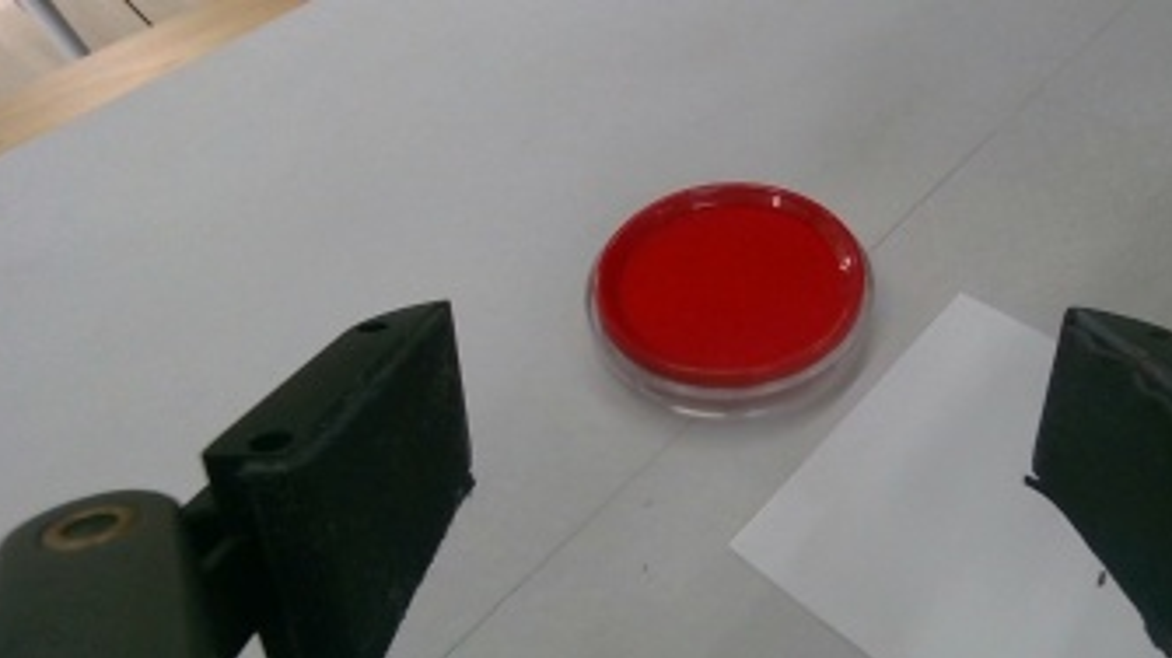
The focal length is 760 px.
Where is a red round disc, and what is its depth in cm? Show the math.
Location: (732, 271)
Edges: (592, 287), (865, 287)
Span in the image = 865 - 592 = 273 px
True span ≈ 7.5 cm
Depth = focal length * true span / span in the image = 760 * 7.5 / 273 = 20.9 cm
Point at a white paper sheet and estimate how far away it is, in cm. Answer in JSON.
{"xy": [907, 537], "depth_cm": 18.0}
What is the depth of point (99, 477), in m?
0.205
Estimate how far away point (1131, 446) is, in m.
0.069
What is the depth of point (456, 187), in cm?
26.6
